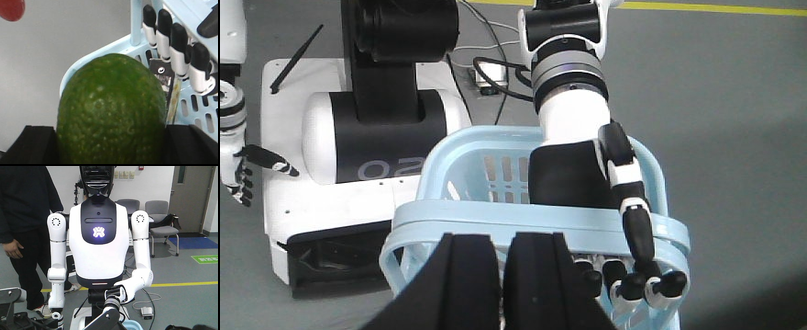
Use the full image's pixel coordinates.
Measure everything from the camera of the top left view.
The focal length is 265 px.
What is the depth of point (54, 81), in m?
1.12
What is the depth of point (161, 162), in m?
0.12
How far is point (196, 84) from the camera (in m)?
0.25
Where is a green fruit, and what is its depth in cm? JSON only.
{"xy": [110, 125], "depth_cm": 10.0}
